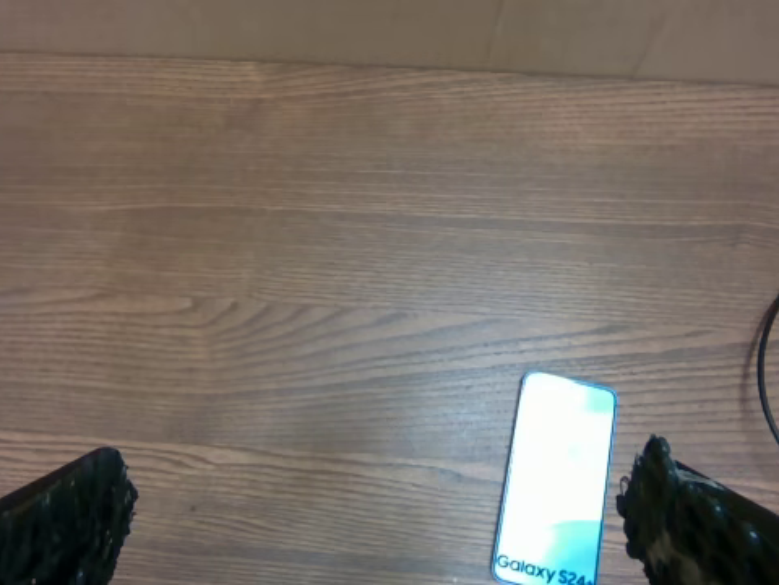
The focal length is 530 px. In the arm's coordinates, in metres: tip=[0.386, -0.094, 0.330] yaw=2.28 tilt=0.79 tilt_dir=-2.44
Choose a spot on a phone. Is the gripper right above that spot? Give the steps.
Phone: at (554, 498)
Where the gripper would land: (379, 476)
Gap right in the picture ≈ 0.133 m
Gap up in the picture ≈ -0.014 m
Picture right, in the arm's axes = (cos(yaw), sin(yaw)) = (cos(2.28), sin(2.28)) = (-0.651, 0.759)
Picture up, in the arm's axes = (-sin(yaw), cos(yaw)) = (-0.759, -0.651)
Move = gap right × picture right + gap up × picture up = 0.133 × (-0.651, 0.759) + (-0.014) × (-0.759, -0.651) = (-0.076, 0.110) m
Target = tip + move = (0.386, -0.094) + (-0.076, 0.110) = (0.310, 0.016) m
Distance to move = √((-0.076)² + 0.110²) = 0.134 m
Lined up (within 0.02 m)? 0.134 ≥ 0.02, so no
